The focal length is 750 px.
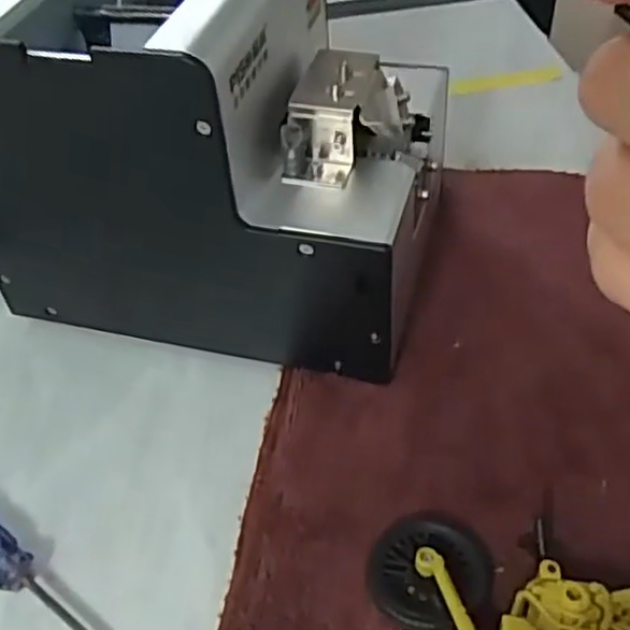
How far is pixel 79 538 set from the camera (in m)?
0.279

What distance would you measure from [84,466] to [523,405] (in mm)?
176

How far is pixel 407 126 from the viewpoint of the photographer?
30.5cm

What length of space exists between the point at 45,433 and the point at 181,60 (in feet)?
0.563

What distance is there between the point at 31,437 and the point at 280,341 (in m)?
0.112

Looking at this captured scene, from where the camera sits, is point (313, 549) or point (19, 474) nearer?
point (313, 549)

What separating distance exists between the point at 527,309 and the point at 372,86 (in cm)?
11.9

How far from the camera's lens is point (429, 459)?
0.925 feet

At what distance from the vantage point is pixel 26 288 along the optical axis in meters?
0.334

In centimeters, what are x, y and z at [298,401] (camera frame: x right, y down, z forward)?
(-0.7, 3.4, 29.5)

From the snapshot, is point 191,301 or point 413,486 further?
point 191,301

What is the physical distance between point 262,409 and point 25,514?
10.0 centimetres

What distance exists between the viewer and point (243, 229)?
27.0cm

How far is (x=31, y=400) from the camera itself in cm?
32.6

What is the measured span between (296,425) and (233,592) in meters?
0.064

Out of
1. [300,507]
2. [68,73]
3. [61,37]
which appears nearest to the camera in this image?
[68,73]

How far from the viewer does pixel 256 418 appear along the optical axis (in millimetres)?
309

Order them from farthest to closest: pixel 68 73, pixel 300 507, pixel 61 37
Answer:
pixel 61 37 > pixel 300 507 > pixel 68 73

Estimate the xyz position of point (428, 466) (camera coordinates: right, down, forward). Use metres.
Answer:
(0.042, 0.056, 0.280)

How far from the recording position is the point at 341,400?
29.8 cm

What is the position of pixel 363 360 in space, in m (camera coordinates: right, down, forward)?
(0.020, 0.018, 0.306)

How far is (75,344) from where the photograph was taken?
345mm

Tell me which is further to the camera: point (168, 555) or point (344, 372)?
point (344, 372)
